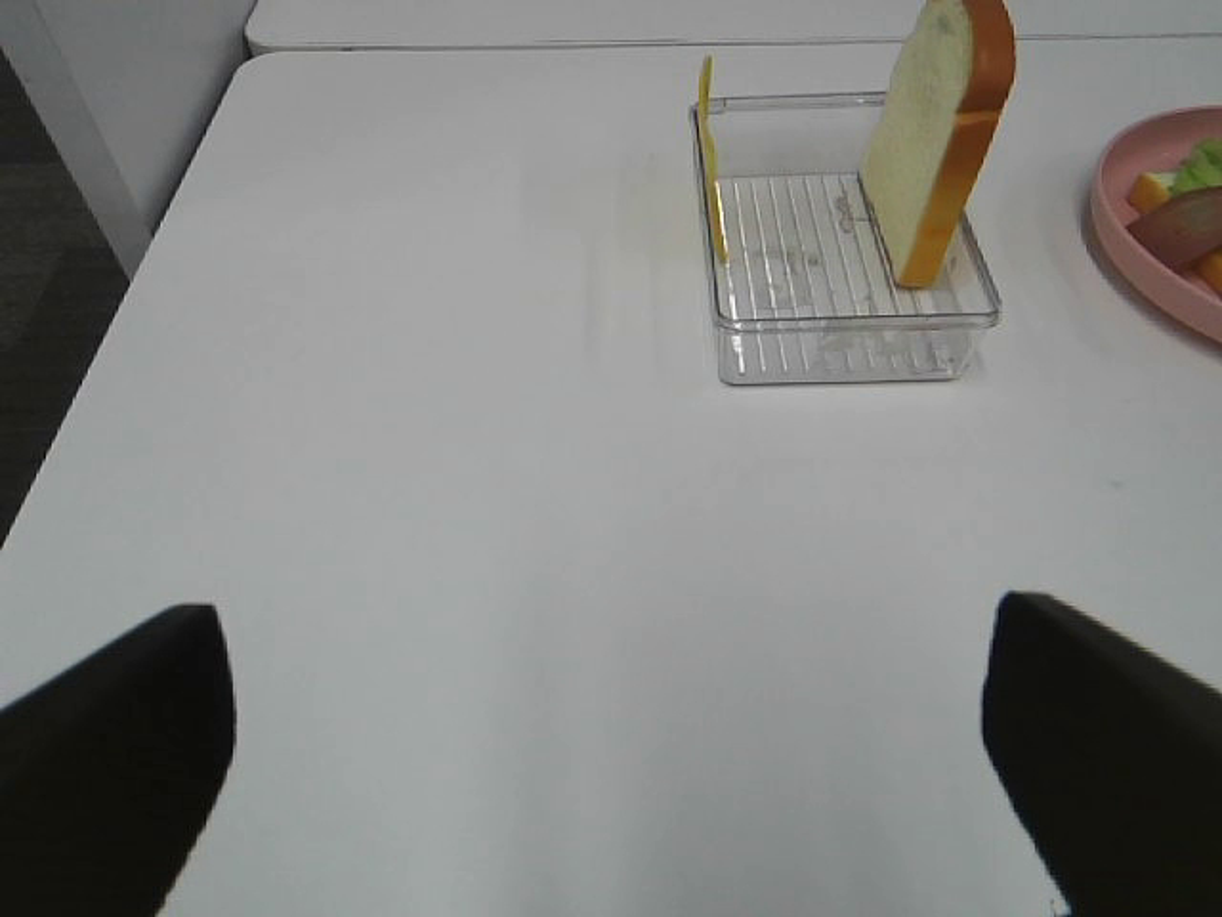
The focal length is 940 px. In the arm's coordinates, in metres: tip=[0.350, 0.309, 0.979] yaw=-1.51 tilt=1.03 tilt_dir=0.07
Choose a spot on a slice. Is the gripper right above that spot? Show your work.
Slice: at (951, 75)
Where the gripper would land: below the image
Offset right in the image ~ 0.164 m
Offset up in the image ~ 0.354 m
Image right, in the arm's axes = (cos(yaw), sin(yaw)) = (cos(-1.51), sin(-1.51)) = (0.061, -0.998)
Image up, in the arm's axes = (-sin(yaw), cos(yaw)) = (0.998, 0.061)
Move = offset right * image right + offset up * image up = 0.164 * (0.061, -0.998) + 0.354 * (0.998, 0.061) = (0.363, -0.142) m
New position = tip + move = (0.350, 0.309) + (0.363, -0.142) = (0.713, 0.167) m
Length of the move = sqrt(0.363**2 + (-0.142)**2) = 0.390 m
Lined up (within 0.02 m)? 0.390 >= 0.02, so no
